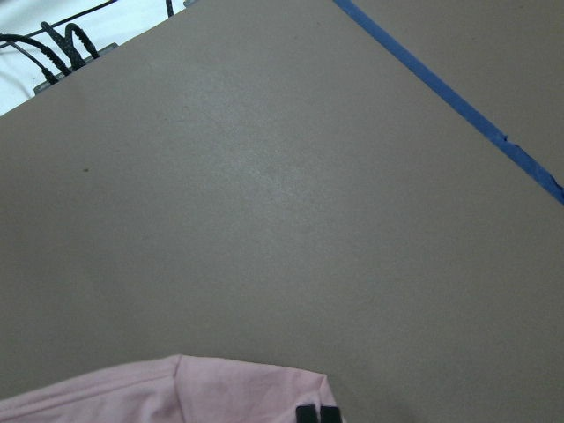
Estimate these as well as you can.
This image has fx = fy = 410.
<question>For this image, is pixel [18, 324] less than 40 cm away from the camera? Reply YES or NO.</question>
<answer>YES.</answer>
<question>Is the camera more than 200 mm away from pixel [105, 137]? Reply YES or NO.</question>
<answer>YES.</answer>
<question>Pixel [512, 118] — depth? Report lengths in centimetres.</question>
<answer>25.4 cm.</answer>
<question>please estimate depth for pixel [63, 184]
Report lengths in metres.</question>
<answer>0.258 m.</answer>
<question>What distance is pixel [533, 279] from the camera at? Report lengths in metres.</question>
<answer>0.215 m.</answer>
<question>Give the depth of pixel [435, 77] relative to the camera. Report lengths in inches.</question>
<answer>10.7 in.</answer>
